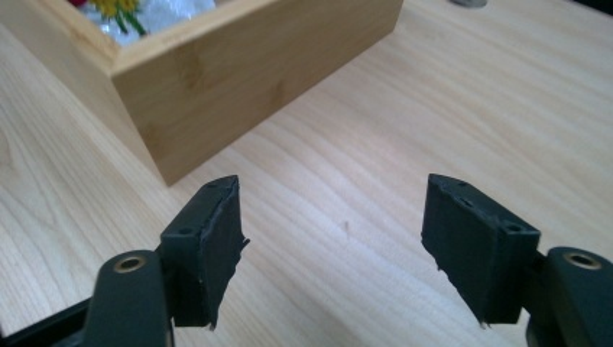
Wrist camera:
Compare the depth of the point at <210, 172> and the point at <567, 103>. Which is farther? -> the point at <567, 103>
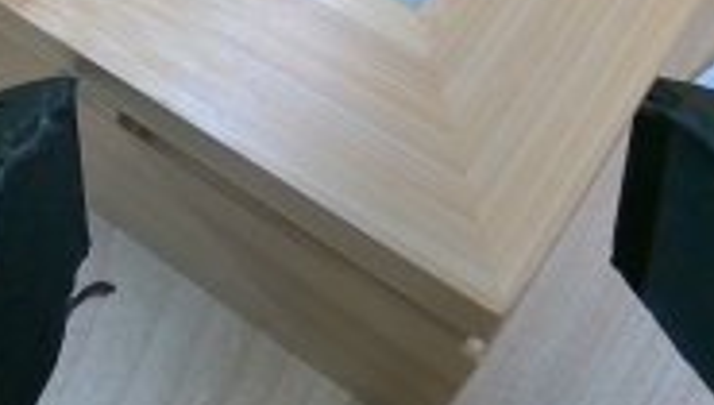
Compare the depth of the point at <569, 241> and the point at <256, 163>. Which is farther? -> the point at <569, 241>
